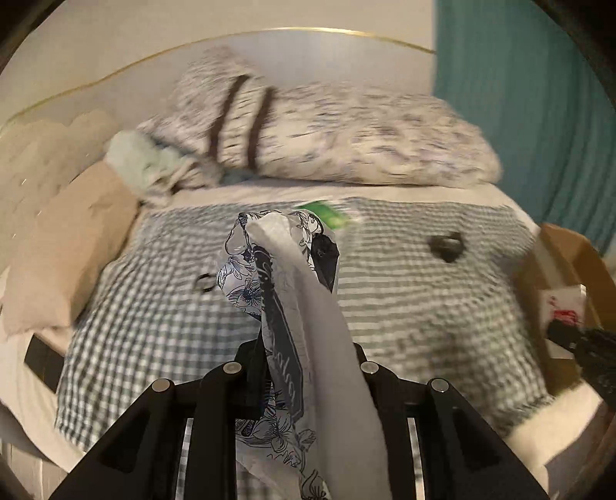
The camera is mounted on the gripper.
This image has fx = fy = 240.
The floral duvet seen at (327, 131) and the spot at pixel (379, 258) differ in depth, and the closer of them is the spot at pixel (379, 258).
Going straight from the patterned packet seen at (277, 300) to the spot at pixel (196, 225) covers 44.6 centimeters.
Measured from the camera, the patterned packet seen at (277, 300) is 8.1 centimeters away.
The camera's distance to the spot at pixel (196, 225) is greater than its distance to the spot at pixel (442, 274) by 9.4 centimeters.
